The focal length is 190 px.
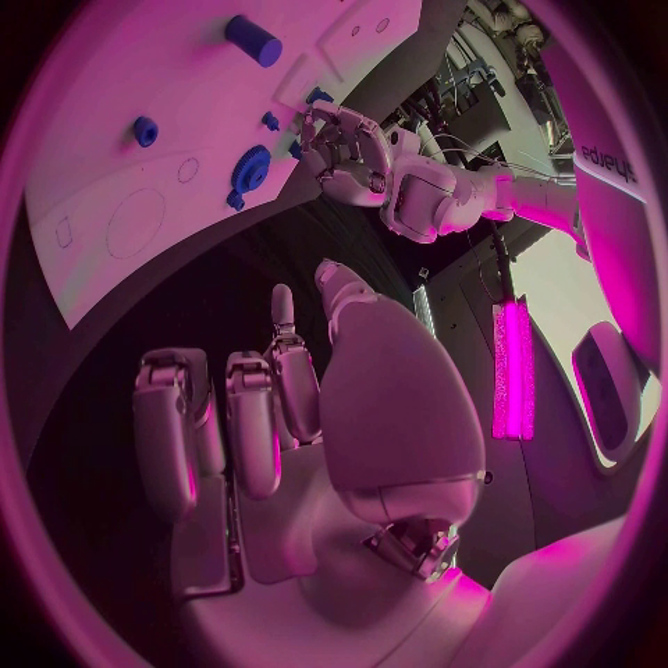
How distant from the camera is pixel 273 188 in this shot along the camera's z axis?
31.8 centimetres

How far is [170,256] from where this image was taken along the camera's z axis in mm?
201

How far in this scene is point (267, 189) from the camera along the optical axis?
0.996 ft

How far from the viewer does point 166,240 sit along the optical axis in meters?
0.156

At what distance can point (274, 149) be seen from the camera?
0.711 ft

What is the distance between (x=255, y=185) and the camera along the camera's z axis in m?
0.216

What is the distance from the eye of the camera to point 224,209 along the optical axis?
0.745ft

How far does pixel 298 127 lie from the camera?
0.655 feet
